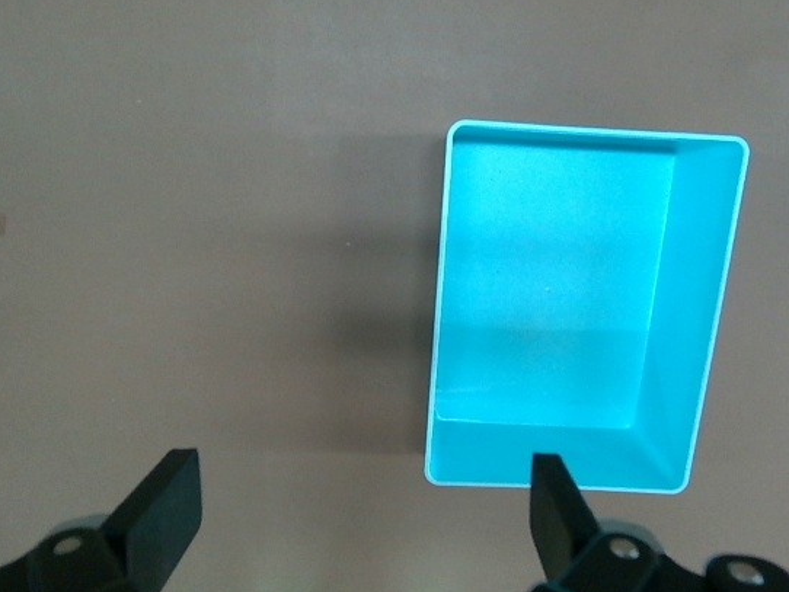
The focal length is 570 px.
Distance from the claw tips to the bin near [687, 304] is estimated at 43.8 cm.
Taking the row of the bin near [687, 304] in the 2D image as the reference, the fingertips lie below it.
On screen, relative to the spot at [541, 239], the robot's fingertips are lower.
